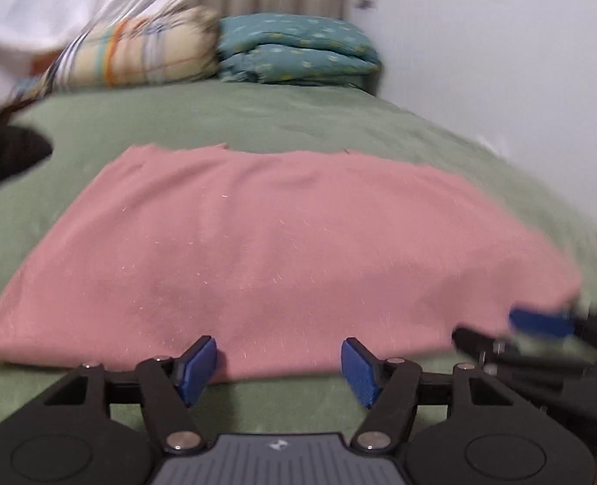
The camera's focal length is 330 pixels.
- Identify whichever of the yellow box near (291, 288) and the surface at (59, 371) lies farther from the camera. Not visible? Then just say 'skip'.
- skip
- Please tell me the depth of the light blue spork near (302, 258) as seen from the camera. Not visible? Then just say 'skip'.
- skip
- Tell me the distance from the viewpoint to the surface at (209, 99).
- 75.7 centimetres
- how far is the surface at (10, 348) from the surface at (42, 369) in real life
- 2.5 centimetres
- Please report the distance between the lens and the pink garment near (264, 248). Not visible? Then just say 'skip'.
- 21.9 centimetres
